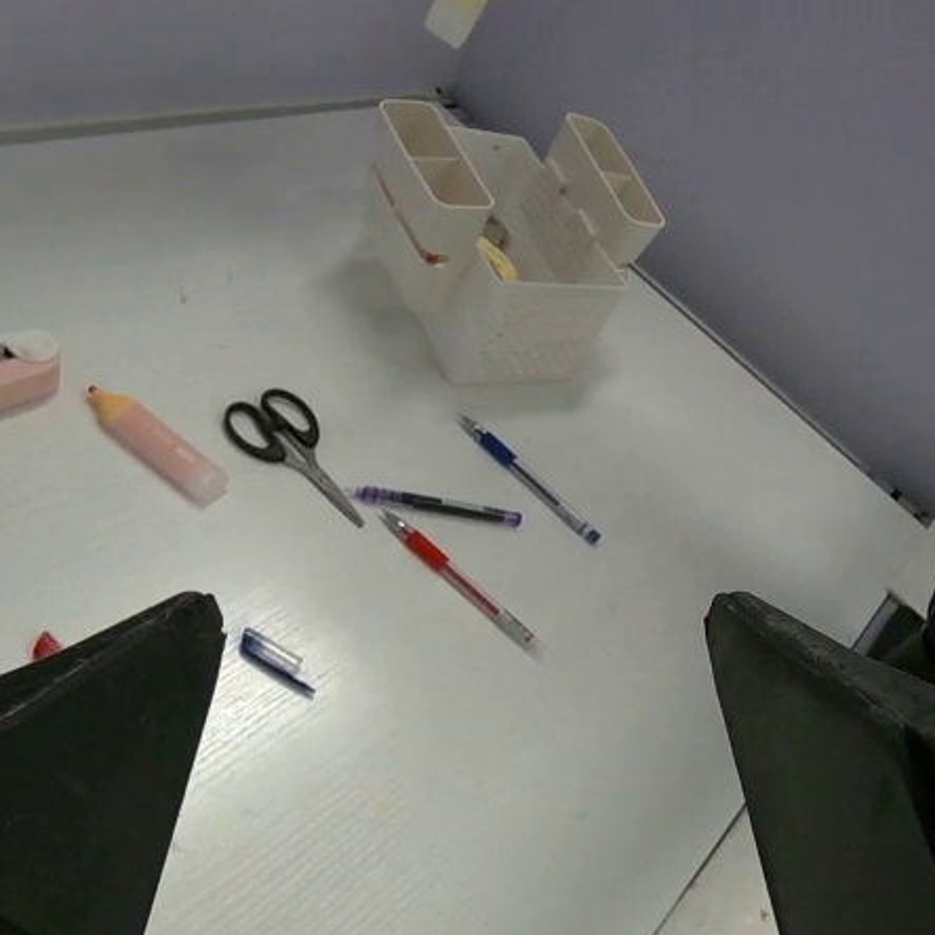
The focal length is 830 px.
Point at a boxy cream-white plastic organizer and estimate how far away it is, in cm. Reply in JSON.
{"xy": [521, 337], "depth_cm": 61.6}
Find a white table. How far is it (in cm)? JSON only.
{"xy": [447, 822], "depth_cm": 42.3}
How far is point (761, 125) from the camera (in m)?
0.778
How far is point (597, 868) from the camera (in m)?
0.439
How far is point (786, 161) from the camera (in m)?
0.777
